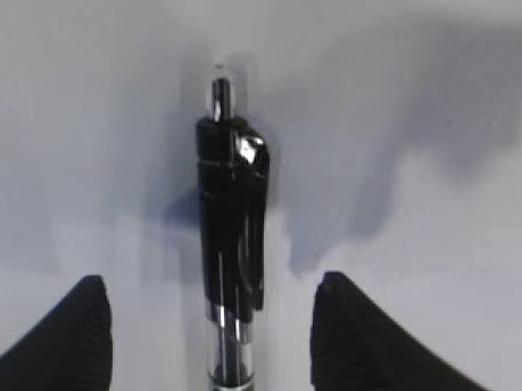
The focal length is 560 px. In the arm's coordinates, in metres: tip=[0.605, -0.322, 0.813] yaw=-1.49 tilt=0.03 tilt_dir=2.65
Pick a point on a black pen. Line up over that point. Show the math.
Black pen: at (232, 263)
Going straight down, the gripper lands at: (208, 272)
Offset right in the image ≈ 0.005 m
Offset up in the image ≈ 0.003 m
Image right, in the arm's axes = (cos(yaw), sin(yaw)) = (cos(-1.49), sin(-1.49)) = (0.081, -0.997)
Image up, in the arm's axes = (-sin(yaw), cos(yaw)) = (0.997, 0.081)
Move = offset right · image right + offset up · image up = 0.005 · (0.081, -0.997) + 0.003 · (0.997, 0.081) = (0.003, -0.005) m
Goal = tip + move = (0.605, -0.322) + (0.003, -0.005) = (0.608, -0.327) m
Length of the move = √(0.003² + (-0.005)²) = 0.006 m
Lined up before moving (within 0.02 m)? 0.006 < 0.02, so yes
